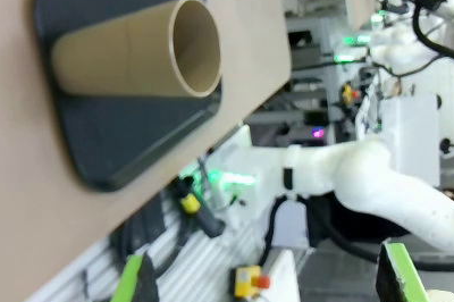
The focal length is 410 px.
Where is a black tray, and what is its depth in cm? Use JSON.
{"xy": [117, 135], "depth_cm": 48.0}
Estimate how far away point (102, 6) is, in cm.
45.8
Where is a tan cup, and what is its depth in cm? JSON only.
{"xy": [158, 50], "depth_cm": 31.5}
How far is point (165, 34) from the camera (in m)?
0.311
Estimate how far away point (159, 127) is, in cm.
55.5
